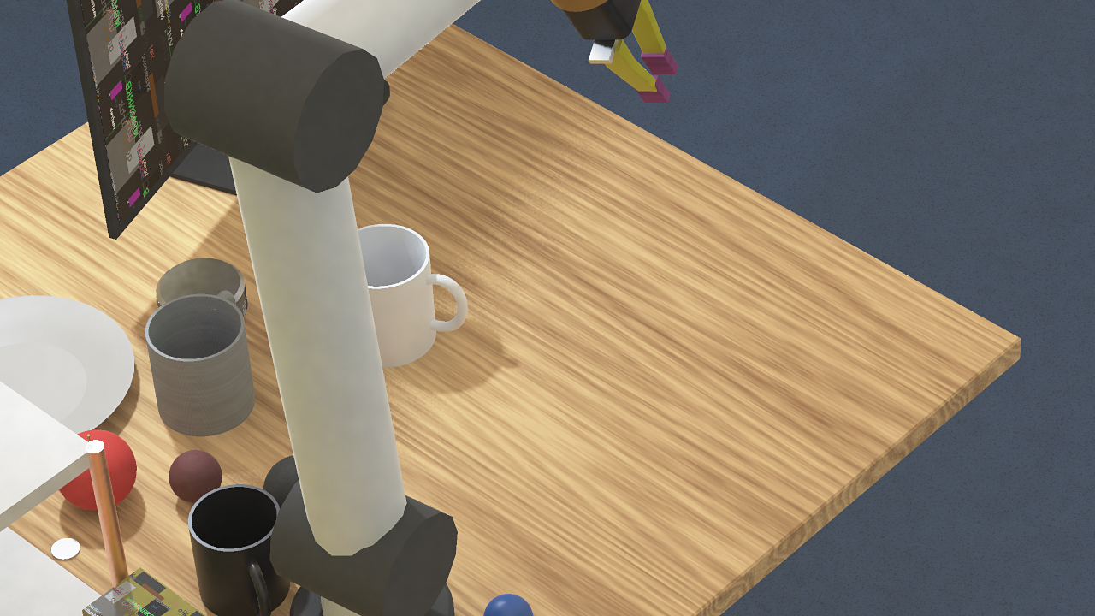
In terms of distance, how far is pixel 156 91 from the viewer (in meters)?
2.840

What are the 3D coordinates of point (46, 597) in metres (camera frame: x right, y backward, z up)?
(-0.433, -2.617, -0.251)

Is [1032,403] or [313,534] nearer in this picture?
[313,534]

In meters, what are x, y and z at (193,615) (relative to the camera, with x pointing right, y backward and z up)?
(-0.295, -2.521, -0.256)

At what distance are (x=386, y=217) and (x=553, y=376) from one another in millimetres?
287

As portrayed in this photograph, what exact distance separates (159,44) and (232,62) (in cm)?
72.9

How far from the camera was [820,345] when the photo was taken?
2841 millimetres

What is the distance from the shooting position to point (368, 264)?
9.403ft

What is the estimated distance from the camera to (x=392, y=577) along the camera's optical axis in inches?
96.51

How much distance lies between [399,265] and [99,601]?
19.62 inches

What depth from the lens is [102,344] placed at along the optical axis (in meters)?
2.859

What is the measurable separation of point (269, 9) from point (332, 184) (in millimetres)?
895

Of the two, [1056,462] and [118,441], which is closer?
[118,441]

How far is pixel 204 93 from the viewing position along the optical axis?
83.37 inches

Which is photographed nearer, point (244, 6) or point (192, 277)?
point (244, 6)

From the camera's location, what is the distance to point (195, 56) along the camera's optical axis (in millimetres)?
2121

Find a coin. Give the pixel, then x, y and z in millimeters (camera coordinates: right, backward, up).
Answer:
(65,549), at (-427, -2679, -214)

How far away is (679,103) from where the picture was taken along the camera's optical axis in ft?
14.667
